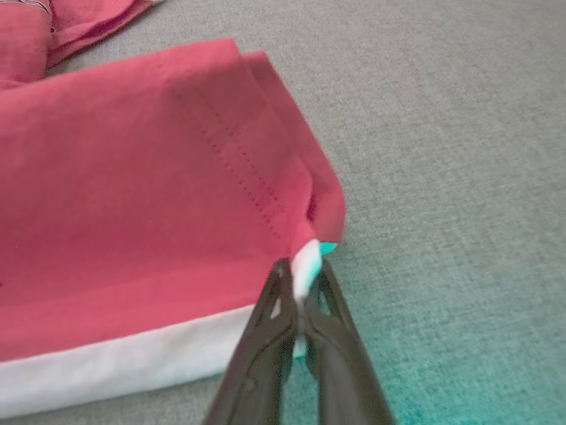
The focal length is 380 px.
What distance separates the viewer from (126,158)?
97 mm

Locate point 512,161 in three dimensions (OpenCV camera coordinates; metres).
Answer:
(0.081, -0.018, 0.132)

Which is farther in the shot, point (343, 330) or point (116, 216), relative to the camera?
point (116, 216)

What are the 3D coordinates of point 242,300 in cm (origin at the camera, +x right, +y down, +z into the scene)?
(-1.1, 2.4, 10.2)

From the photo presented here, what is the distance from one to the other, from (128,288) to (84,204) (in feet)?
0.084

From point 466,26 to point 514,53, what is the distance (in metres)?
0.032

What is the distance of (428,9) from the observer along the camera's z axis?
0.712 feet

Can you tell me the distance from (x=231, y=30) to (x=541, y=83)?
15.4cm

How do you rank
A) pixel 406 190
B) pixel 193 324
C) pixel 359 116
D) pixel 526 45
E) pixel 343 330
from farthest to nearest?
pixel 526 45 > pixel 359 116 > pixel 406 190 > pixel 193 324 > pixel 343 330

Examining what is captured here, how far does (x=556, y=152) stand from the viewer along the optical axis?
0.134 m

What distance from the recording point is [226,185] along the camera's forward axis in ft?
0.333

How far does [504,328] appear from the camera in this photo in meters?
0.095

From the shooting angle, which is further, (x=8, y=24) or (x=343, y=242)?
(x=8, y=24)

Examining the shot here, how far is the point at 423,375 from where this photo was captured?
0.089m

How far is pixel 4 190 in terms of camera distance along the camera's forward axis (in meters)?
0.096

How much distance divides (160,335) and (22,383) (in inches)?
1.41

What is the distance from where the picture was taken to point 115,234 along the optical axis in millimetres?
104

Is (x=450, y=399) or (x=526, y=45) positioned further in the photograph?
(x=526, y=45)

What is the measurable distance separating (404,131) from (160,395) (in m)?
0.121

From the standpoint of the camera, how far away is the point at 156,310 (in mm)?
102

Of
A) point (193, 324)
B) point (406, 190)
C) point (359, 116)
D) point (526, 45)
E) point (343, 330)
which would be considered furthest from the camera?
point (526, 45)

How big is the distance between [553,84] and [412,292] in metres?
0.126

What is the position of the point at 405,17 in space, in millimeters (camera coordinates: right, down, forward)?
(67, -107, 211)
